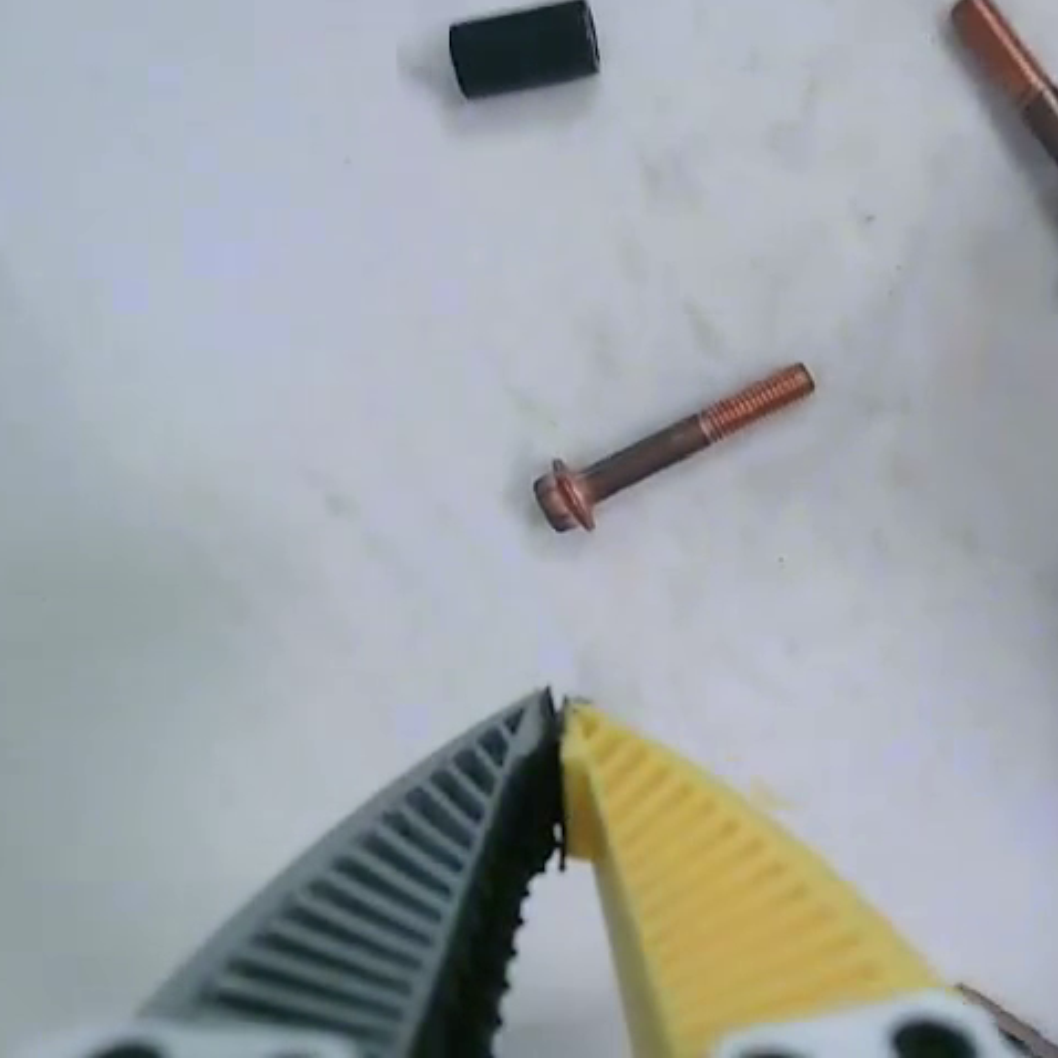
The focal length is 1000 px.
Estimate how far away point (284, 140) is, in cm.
24.9
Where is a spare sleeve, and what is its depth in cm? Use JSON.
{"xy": [525, 45], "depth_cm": 22.7}
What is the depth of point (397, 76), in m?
0.244
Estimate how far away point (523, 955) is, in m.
0.272
